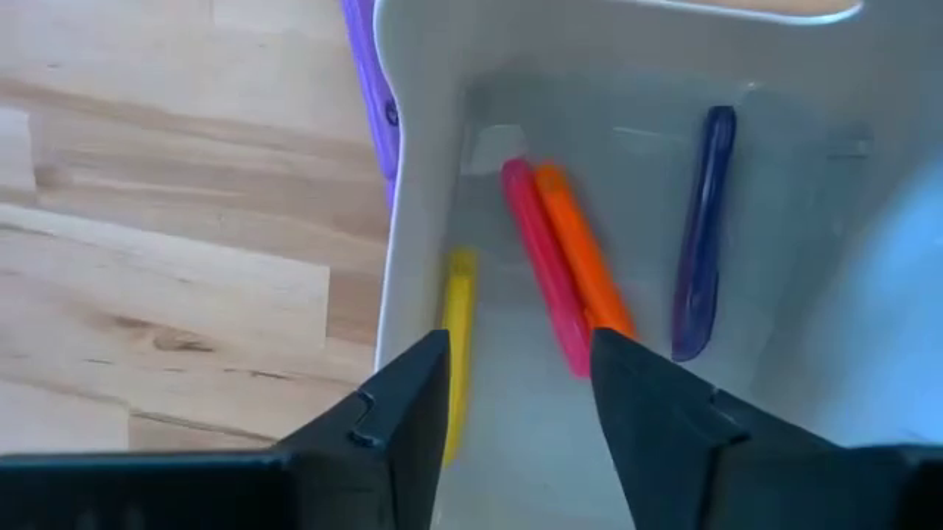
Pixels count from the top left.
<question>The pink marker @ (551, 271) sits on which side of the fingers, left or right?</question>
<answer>right</answer>
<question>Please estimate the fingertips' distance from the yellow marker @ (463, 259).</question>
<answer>approximately 8.7 centimeters</answer>
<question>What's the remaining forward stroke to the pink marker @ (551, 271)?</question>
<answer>approximately 7.5 centimeters</answer>
